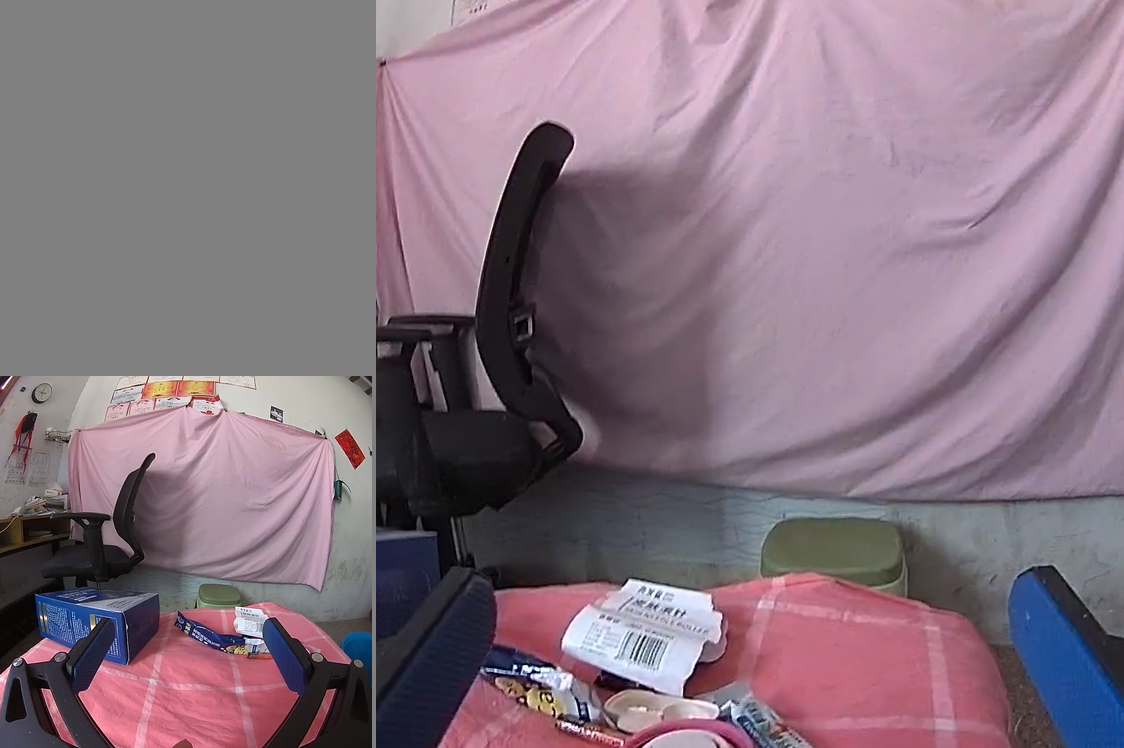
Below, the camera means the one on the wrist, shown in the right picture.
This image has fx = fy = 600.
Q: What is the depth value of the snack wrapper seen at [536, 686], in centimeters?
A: 24.6 centimeters.
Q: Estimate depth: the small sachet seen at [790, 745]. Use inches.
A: 8.5 inches.
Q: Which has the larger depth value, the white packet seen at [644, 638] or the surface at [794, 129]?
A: The surface at [794, 129].
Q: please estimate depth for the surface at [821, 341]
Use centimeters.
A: 100.4 centimeters.
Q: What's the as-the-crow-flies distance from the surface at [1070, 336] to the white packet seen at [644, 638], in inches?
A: 33.9 inches.
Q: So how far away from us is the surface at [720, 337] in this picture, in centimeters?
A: 105.0 centimeters.
